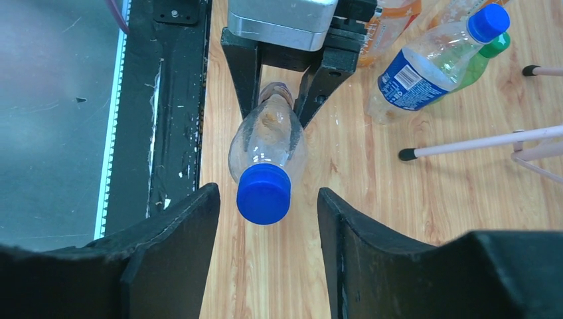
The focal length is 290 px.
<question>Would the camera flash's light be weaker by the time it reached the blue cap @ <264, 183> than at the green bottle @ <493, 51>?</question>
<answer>no</answer>
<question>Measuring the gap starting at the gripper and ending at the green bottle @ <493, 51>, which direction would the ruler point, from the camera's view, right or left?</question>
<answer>right</answer>
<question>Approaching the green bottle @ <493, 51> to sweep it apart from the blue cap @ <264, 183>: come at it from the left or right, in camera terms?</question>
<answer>left</answer>
